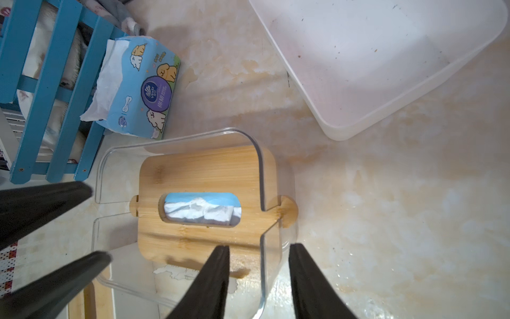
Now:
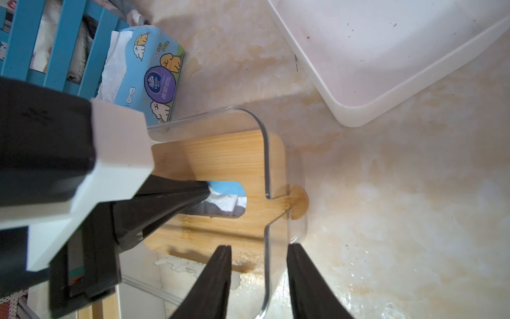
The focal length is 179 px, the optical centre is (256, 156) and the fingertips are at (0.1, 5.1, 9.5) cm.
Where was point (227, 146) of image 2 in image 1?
[222, 160]
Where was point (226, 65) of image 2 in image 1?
[221, 77]
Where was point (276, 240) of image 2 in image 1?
[270, 247]
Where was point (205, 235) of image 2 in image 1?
[202, 244]
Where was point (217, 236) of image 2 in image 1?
[215, 243]
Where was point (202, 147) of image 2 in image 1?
[197, 160]
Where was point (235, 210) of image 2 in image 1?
[231, 220]
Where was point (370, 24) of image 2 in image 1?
[355, 48]
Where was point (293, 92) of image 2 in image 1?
[285, 106]
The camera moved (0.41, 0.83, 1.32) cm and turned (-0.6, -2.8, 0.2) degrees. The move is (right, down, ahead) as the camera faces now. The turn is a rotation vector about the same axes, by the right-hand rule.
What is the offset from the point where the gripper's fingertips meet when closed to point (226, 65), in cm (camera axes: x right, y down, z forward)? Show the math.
In image 1: (221, 77)
Lens distortion: small, but non-square pixels can throw off triangulation
Depth by eye ~ 25.6 cm
Right of the camera ~ -4.4 cm
Down from the camera ~ -12.2 cm
Offset = (right, down, depth) - fingertips = (-4.4, -12.2, 25.6) - (0.1, 5.1, 9.5) = (-4.5, -17.3, 16.1) cm
Between the fingers? no
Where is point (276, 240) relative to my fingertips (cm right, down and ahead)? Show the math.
In image 1: (270, 247)
Lens distortion: small
With the camera's turn undone = (270, 247) rotated by (0.6, 2.8, -0.2) degrees = (279, 245)
Shift in y = 245 - 240 = 5 px, too small to triangulate
Depth by eye ~ 11.8 cm
Right of the camera ~ 1.3 cm
Down from the camera ~ 5.1 cm
Offset = (right, down, depth) - fingertips = (1.3, 5.1, 11.8) - (0.1, 5.1, 9.5) = (1.2, 0.0, 2.3) cm
Between the fingers? no
